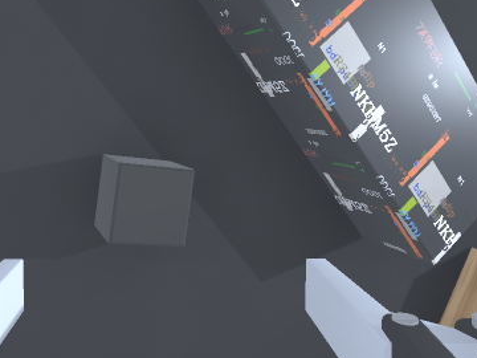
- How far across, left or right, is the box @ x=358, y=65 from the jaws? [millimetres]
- Right: 77 mm
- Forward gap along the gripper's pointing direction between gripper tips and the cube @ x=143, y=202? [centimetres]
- 5.0 cm
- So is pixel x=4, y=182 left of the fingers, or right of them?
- Left
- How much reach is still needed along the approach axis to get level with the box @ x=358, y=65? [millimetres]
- 62 mm
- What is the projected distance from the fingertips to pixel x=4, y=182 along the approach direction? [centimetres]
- 6.4 cm
